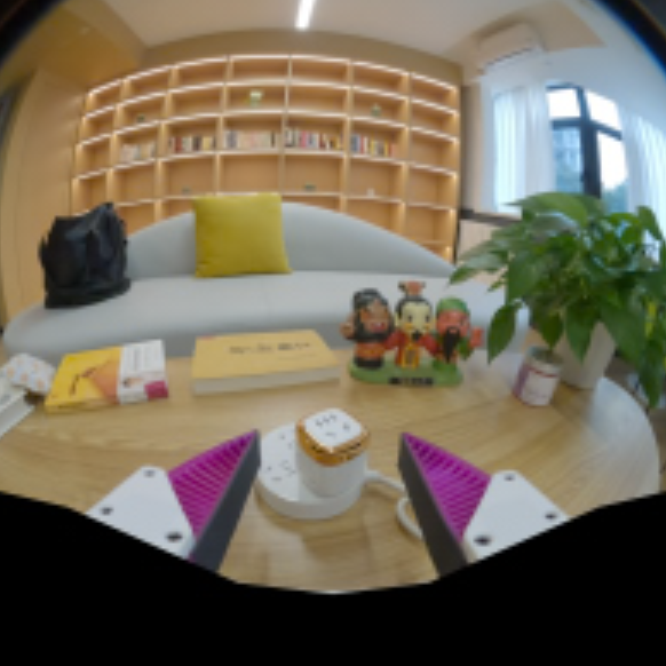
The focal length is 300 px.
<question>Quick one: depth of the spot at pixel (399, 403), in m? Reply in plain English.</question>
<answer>Along the camera's viewing axis, the spot at pixel (399, 403) is 0.376 meters out.</answer>
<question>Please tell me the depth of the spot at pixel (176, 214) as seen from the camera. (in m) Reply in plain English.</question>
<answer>The distance between the lens and the spot at pixel (176, 214) is 2.265 meters.</answer>
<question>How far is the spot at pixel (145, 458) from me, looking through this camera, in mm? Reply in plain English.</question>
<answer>The distance from the camera to the spot at pixel (145, 458) is 242 millimeters.</answer>
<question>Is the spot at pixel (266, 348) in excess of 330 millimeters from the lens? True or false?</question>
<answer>True.</answer>
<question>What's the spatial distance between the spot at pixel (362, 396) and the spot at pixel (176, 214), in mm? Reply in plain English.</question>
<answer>In the real scene, the spot at pixel (362, 396) and the spot at pixel (176, 214) are separated by 2617 millimeters, point to point.</answer>
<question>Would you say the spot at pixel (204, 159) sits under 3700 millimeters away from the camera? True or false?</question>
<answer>True.</answer>
